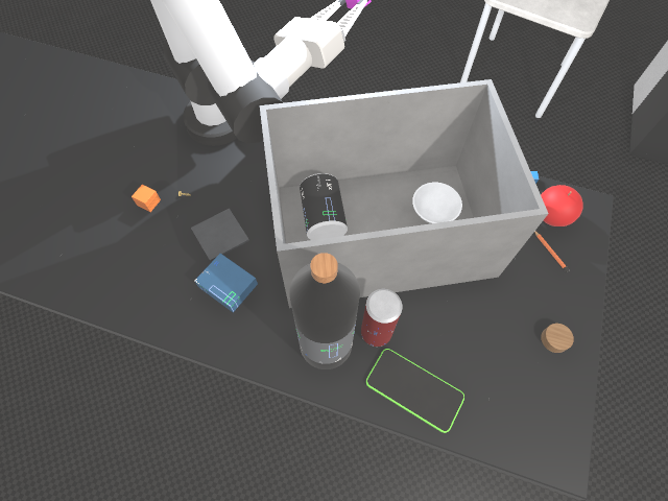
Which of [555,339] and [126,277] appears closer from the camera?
[555,339]

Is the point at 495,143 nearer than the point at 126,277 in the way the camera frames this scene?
Yes

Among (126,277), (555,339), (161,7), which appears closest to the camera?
(161,7)

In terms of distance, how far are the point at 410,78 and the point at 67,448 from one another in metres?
2.070

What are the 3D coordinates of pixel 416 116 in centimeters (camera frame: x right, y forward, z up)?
(14.2, 81.5, 23.0)

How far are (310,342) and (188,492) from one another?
1126 millimetres

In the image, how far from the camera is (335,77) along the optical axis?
2302 mm

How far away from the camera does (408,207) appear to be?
0.921 meters

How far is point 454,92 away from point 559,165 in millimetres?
1523

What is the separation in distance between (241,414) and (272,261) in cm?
92.1

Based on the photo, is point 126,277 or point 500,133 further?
point 126,277

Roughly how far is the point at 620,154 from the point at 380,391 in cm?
191.3

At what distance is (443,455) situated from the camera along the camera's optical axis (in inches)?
60.74

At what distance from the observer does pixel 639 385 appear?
1.649m

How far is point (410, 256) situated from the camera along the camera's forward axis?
71.6 cm

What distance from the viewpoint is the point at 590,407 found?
75.7cm

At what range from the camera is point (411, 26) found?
247.2 cm

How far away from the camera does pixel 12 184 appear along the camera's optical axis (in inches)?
37.05

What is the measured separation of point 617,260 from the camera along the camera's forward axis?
73.55 inches

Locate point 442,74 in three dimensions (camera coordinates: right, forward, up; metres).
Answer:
(0.527, 2.318, 0.858)

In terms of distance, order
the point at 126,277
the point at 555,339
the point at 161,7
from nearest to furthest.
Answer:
the point at 161,7
the point at 555,339
the point at 126,277

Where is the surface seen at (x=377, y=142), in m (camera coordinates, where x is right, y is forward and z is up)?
(0.078, 0.861, 0.196)

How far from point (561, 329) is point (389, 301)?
32.0 cm
